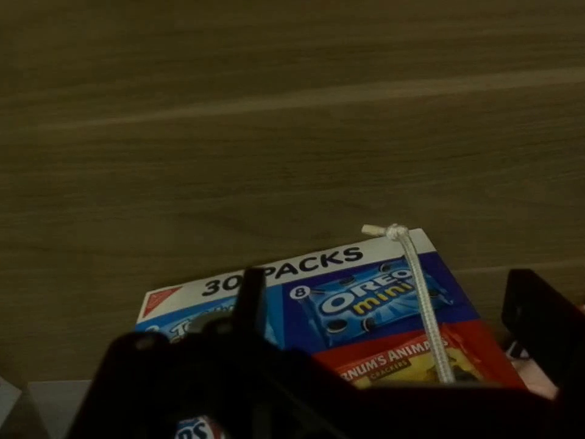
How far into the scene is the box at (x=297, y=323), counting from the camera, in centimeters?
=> Looks like 29.2 cm.
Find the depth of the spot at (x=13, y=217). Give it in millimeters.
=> Roughly 353 mm.
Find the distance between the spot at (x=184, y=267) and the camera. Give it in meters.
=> Roughly 0.378 m.
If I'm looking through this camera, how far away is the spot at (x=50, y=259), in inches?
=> I'd estimate 14.6 in.
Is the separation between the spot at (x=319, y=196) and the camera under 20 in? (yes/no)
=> Yes
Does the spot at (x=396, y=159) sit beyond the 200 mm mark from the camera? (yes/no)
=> Yes
